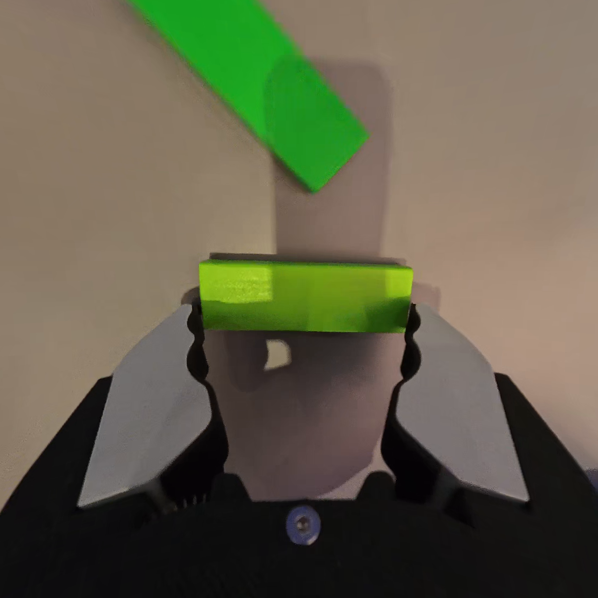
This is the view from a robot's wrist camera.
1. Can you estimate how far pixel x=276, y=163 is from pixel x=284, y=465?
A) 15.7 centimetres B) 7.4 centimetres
A
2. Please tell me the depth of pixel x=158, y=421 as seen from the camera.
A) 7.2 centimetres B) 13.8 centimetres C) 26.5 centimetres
A
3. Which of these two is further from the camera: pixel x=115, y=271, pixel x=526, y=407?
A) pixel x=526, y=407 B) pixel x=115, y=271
B
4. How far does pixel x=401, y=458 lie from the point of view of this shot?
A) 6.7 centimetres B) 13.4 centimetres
A
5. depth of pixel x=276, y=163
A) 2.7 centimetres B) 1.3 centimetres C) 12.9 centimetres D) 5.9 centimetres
C
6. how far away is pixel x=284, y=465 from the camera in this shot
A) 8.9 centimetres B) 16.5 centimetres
B
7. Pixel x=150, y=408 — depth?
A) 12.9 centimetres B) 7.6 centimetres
B
